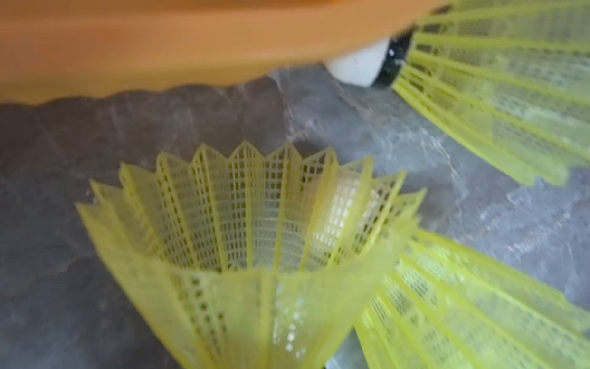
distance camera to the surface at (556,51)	8.7 cm
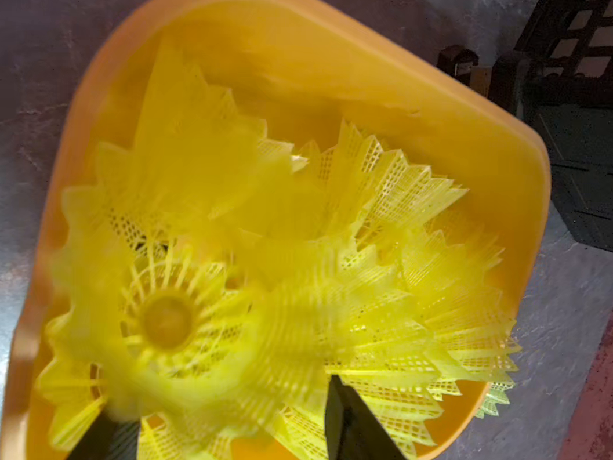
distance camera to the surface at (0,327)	13.3 cm
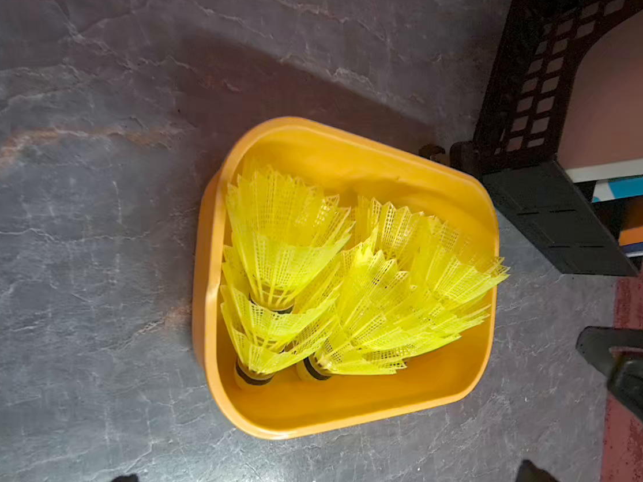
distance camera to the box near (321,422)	21.9 cm
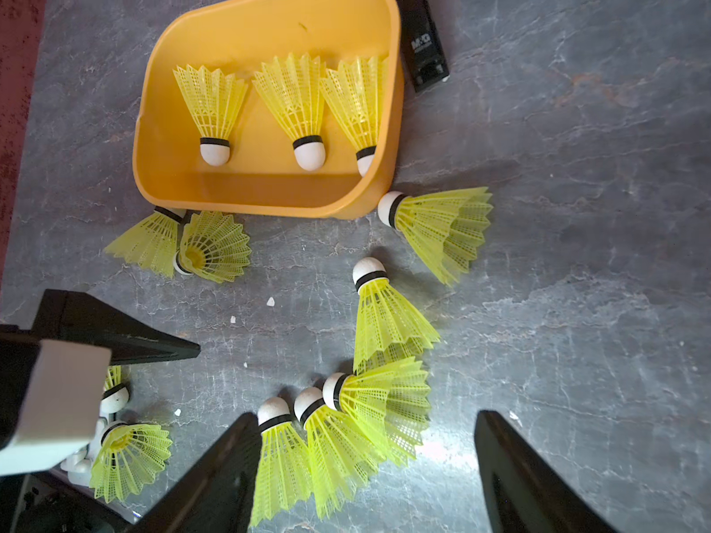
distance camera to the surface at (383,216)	23.1 cm
